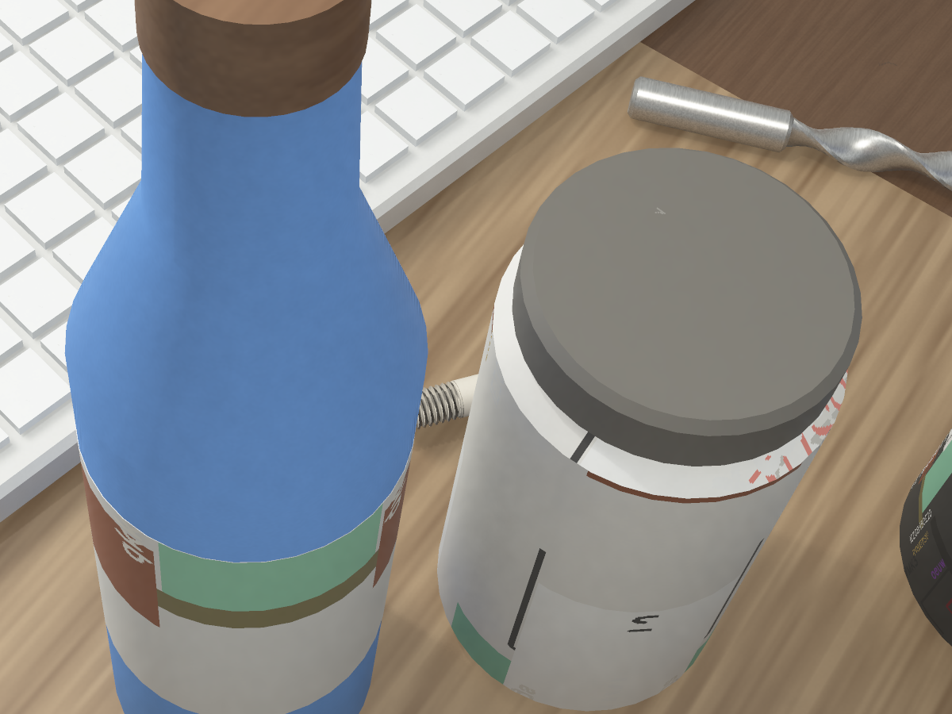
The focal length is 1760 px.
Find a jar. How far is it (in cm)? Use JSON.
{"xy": [640, 420], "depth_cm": 30.3}
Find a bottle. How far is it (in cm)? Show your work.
Position in the image: (246, 371)
Opposite edges: (65, 357), (427, 357)
Span in the image = 427 - 65 = 362 px
True span ≈ 5.9 cm
Distance from the camera = focal length * true span / span in the image = 1760 * 5.9 / 362 = 28.7 cm
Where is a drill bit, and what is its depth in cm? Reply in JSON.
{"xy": [777, 129], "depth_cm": 50.0}
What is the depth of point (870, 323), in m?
0.482
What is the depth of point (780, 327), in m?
0.314
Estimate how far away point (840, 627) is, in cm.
43.2
